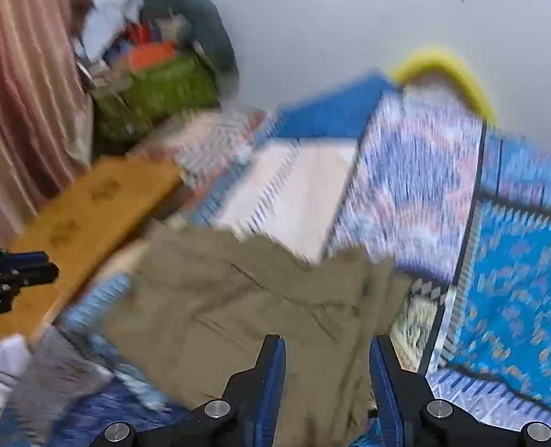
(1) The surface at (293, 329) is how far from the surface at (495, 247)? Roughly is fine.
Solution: 24 centimeters
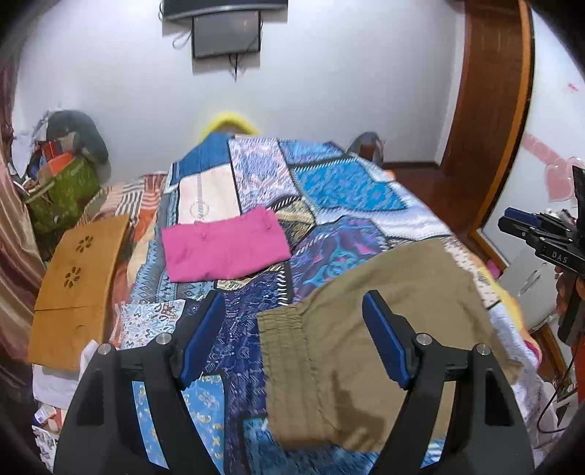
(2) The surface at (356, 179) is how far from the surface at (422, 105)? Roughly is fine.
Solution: 174 centimeters
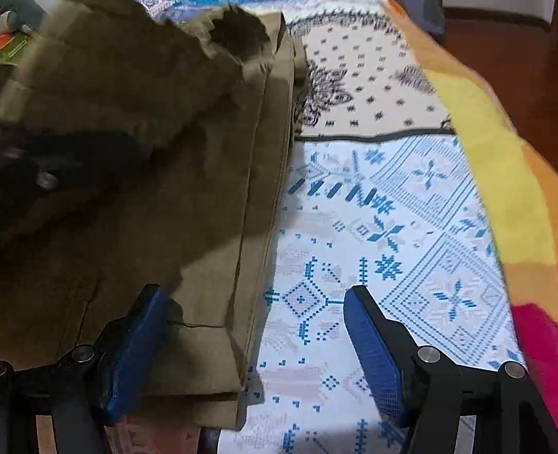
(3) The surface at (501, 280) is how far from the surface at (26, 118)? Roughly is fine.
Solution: 21 centimeters
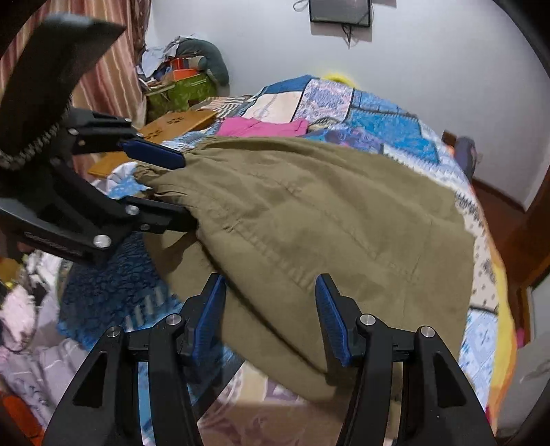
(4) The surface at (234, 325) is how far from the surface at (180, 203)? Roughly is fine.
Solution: 8 centimeters
